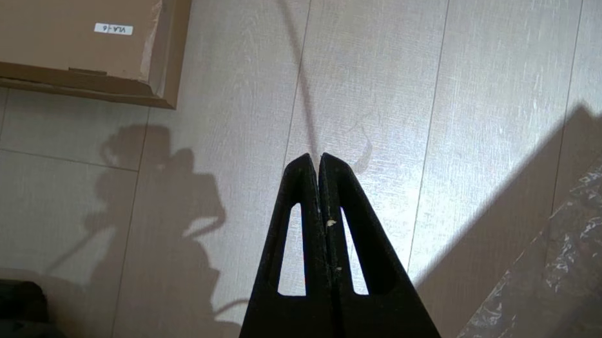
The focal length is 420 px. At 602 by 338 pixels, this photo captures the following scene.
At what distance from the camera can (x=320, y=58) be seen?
61.8 centimetres

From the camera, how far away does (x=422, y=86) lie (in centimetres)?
62.5

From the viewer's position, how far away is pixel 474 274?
62.7cm

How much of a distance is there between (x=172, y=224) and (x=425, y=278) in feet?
1.258

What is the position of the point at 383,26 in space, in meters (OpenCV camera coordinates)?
(0.119, -0.210, 0.624)

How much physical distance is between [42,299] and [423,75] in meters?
0.636

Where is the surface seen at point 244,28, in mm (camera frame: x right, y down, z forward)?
(-85, -207, 613)

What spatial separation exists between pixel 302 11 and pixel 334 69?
99mm

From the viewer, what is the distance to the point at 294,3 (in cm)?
61.8

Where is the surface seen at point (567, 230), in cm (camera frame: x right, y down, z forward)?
(40.0, 9.4, 63.6)

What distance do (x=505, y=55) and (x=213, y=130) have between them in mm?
448

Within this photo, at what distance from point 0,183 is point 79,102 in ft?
0.541

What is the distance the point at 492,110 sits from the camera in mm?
630

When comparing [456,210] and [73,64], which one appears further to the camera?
[456,210]

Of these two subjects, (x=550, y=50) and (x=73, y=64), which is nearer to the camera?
(x=73, y=64)

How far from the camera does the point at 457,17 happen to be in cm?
62.9

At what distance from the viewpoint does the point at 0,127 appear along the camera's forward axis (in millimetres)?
584

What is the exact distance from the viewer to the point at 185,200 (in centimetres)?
60.0

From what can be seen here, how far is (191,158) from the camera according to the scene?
603 mm

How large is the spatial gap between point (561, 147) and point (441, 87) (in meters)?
0.203
